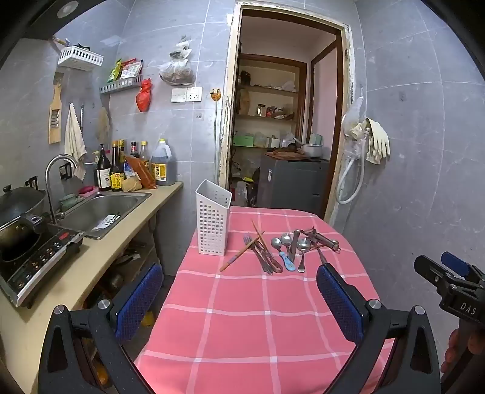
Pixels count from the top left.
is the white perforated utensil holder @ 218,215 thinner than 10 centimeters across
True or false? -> true
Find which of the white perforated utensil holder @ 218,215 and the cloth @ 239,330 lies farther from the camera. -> white perforated utensil holder
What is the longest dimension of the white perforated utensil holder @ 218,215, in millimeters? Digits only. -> 190
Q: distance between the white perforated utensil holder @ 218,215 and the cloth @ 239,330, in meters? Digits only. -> 0.253
